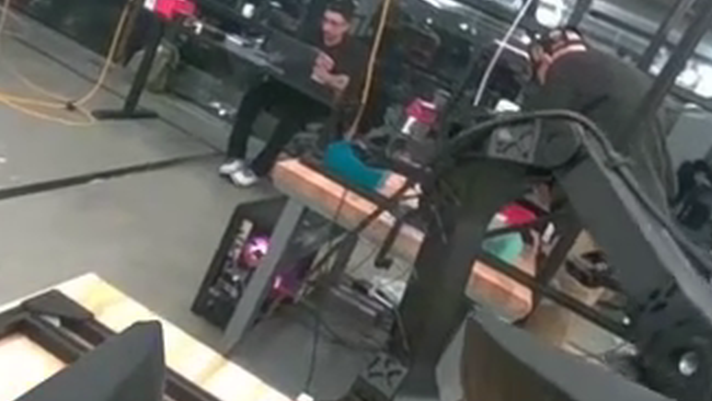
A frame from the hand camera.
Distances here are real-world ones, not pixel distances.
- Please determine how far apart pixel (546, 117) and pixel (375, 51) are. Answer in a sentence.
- Pixel (546, 117) and pixel (375, 51) are 3.97 m apart.
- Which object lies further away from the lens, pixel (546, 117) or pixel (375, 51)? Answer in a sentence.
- Between pixel (375, 51) and pixel (546, 117), the one that lies farther from the camera is pixel (375, 51).
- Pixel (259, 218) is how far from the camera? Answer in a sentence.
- Pixel (259, 218) lies at roughly 2.81 m from the camera.
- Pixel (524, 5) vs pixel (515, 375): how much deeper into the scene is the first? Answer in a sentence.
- Seen from the camera, pixel (524, 5) lies further off than pixel (515, 375) by about 4.13 m.
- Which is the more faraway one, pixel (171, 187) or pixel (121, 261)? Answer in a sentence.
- Of the pair pixel (171, 187) and pixel (121, 261), the one farther out is pixel (171, 187).
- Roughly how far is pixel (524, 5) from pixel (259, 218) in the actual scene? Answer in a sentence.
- The distance of pixel (524, 5) from pixel (259, 218) is about 2.26 m.
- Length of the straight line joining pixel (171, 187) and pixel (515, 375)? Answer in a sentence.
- Pixel (515, 375) lies at a distance from pixel (171, 187) of about 4.32 m.
